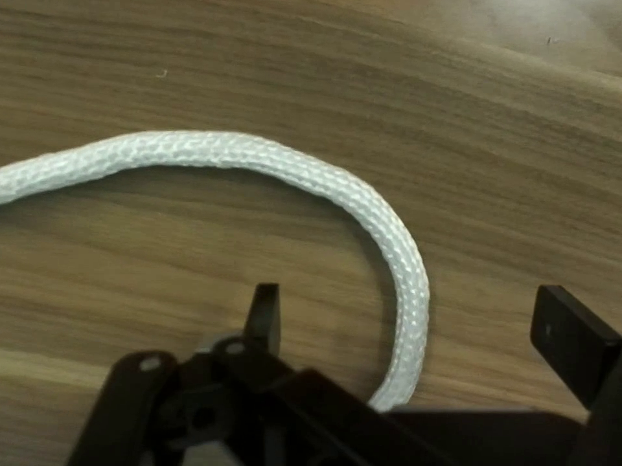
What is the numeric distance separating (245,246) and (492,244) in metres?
0.11

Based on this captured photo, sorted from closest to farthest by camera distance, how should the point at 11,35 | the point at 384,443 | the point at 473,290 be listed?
the point at 384,443 → the point at 11,35 → the point at 473,290

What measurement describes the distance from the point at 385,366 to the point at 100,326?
0.421 feet

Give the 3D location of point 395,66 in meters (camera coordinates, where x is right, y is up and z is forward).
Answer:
(0.033, 0.065, 0.186)

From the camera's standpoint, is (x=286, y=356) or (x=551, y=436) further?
(x=286, y=356)

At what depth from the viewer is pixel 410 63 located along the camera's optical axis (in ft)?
0.61

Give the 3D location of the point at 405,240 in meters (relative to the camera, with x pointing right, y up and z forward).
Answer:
(0.040, -0.003, 0.199)

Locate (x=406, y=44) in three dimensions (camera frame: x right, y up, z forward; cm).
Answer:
(3.7, 7.3, 18.4)

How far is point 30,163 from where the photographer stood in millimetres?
183

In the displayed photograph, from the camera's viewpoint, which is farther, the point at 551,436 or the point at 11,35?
the point at 11,35

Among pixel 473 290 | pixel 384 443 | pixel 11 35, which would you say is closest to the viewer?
pixel 384 443

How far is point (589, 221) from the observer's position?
20.5 centimetres

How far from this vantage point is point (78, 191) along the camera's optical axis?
0.19 m

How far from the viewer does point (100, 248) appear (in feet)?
0.66

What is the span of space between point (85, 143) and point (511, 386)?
0.22m

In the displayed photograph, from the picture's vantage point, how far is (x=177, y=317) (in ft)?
0.69

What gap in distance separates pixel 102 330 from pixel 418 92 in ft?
0.55

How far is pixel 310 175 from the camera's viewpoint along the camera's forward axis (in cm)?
18.8

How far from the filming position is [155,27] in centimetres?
18.0

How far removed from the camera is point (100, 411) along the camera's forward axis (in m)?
0.09

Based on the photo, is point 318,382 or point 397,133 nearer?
point 318,382

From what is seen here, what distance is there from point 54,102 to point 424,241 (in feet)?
0.52

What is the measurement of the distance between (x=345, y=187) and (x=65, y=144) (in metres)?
0.11
